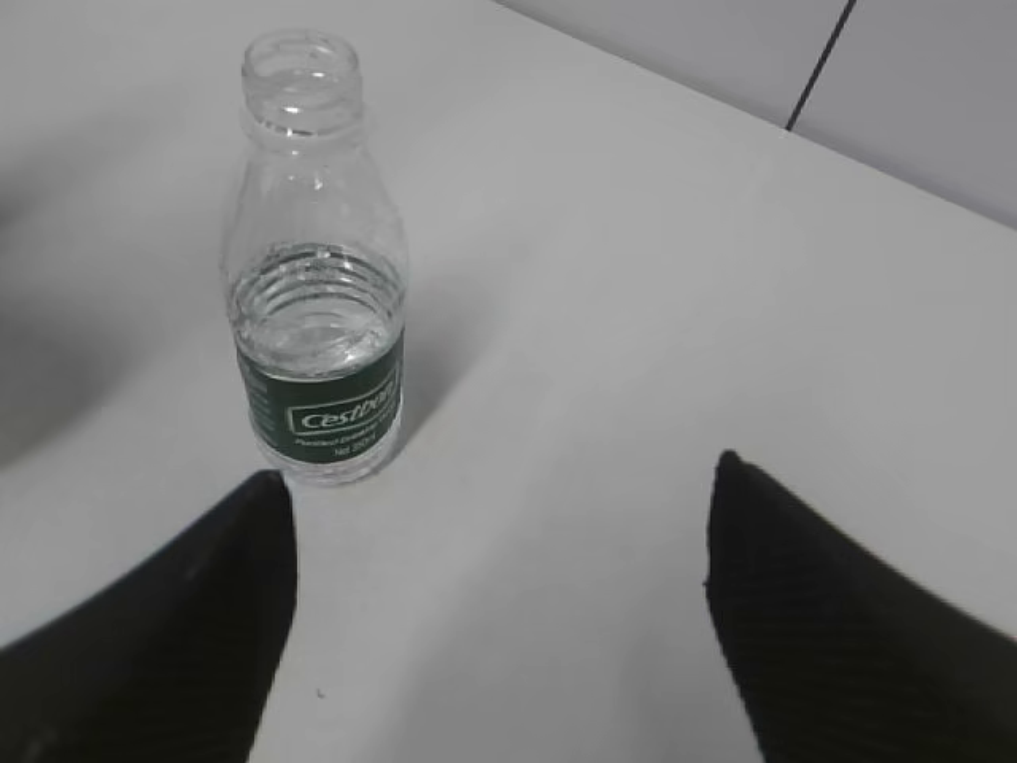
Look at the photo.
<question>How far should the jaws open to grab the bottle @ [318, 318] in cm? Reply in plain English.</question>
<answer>Something like 5.4 cm.</answer>
